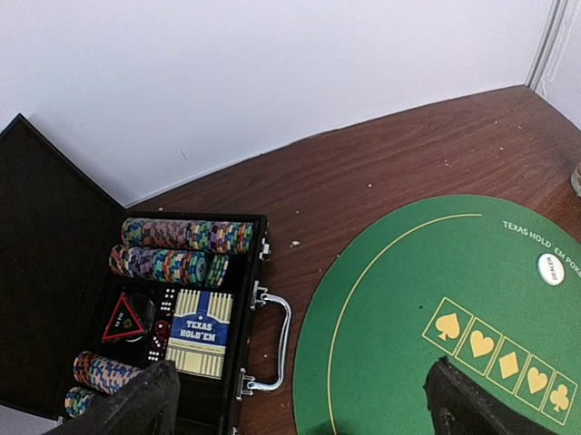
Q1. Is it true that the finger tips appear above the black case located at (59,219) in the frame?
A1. no

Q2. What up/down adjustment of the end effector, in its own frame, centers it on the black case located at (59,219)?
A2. down: 2.8 centimetres

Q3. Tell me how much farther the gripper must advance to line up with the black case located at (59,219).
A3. 20.0 centimetres

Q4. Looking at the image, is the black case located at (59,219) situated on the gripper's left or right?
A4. left

